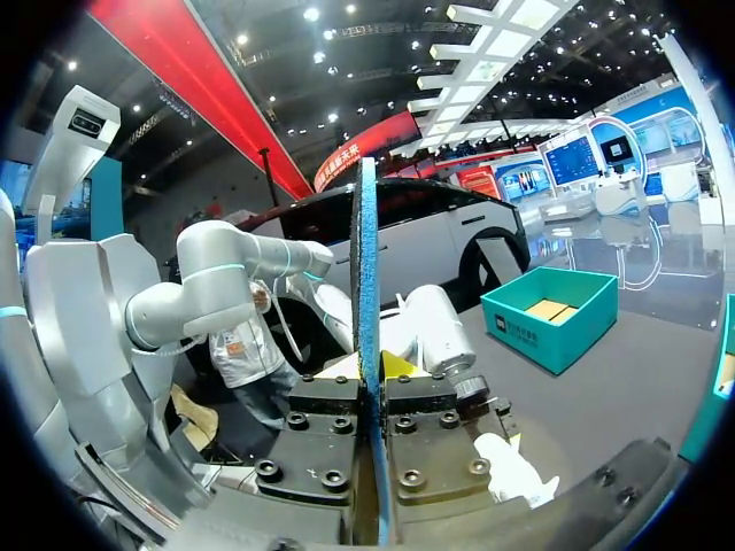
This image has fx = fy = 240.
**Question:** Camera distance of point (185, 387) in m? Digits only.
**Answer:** 2.71

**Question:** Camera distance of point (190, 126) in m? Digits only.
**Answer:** 3.73

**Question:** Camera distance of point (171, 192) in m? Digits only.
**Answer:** 4.88

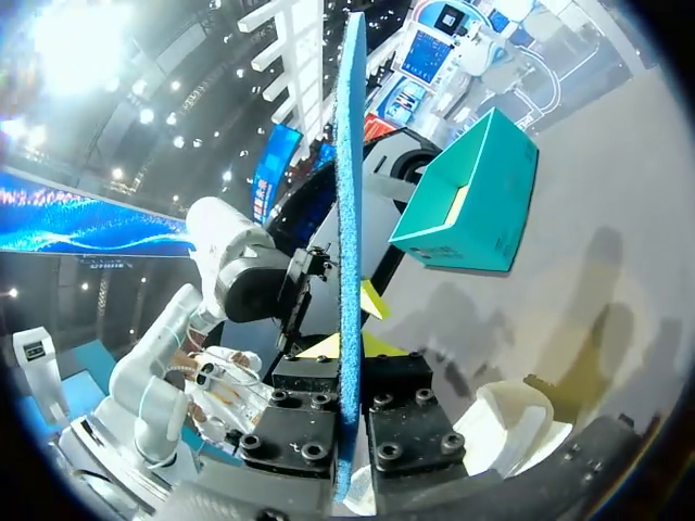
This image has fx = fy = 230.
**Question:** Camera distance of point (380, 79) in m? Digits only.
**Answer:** 6.04

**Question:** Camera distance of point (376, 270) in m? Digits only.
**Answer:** 2.70

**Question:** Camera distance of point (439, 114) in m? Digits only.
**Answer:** 5.12

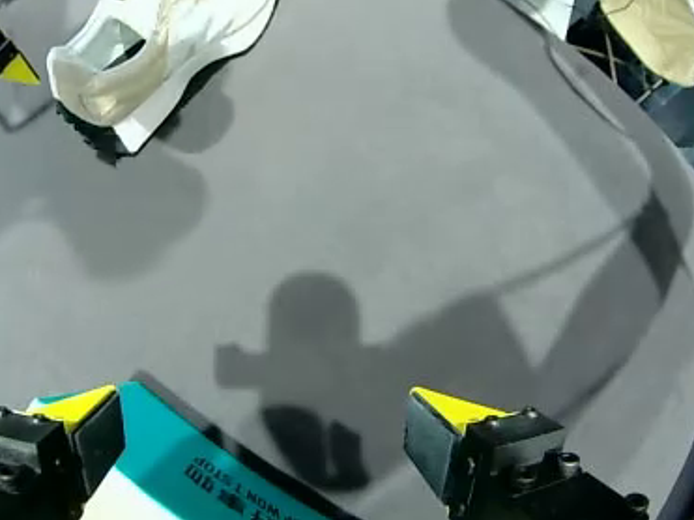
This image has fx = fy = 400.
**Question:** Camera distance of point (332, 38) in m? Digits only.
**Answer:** 0.37

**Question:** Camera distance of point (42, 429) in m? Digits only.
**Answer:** 0.06

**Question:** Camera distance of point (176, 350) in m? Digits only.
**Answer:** 0.29

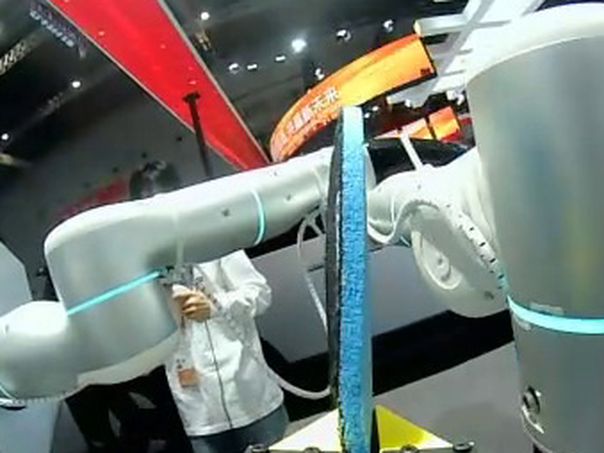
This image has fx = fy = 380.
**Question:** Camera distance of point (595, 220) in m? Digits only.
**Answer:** 0.09

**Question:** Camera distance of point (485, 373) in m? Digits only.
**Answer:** 0.81

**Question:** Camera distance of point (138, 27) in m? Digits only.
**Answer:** 4.66

